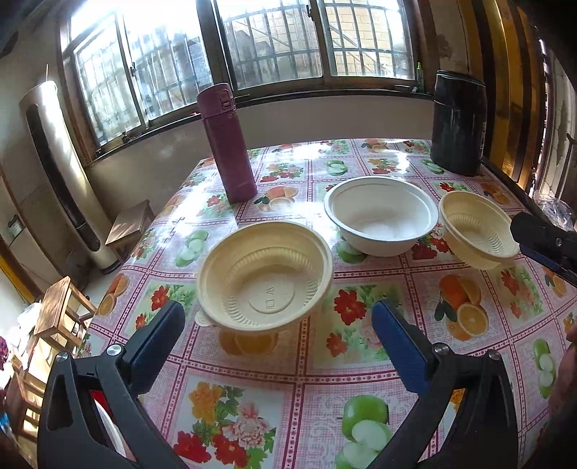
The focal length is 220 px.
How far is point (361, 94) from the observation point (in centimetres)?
97.4

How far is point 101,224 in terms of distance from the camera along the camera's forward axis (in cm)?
140.3

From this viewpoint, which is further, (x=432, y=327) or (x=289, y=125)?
(x=289, y=125)

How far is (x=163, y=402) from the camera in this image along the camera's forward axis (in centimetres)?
16.0

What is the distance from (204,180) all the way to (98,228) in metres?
1.52

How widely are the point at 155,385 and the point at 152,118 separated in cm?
166.9

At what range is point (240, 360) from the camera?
7.71 inches

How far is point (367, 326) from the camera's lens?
0.20 m

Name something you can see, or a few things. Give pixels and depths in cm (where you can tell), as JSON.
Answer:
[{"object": "maroon flask", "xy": [227, 144], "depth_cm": 35.8}, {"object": "white bowl", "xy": [382, 216], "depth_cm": 30.9}, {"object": "black kettle", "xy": [457, 126]}, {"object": "ribbed cream bowl", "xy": [265, 278], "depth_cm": 27.1}, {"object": "flowered tablecloth", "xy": [296, 364], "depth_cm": 18.5}]

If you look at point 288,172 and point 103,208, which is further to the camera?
point 103,208

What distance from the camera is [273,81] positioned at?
1.18m

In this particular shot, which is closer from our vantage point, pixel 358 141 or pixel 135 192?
pixel 358 141

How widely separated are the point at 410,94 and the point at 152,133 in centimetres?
162.6

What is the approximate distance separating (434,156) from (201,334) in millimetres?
606

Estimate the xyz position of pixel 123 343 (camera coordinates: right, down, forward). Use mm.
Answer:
(-205, 142, 219)

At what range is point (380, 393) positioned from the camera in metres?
0.14

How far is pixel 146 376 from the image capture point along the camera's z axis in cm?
6.3

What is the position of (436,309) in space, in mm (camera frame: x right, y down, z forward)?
(174, 79, 188)
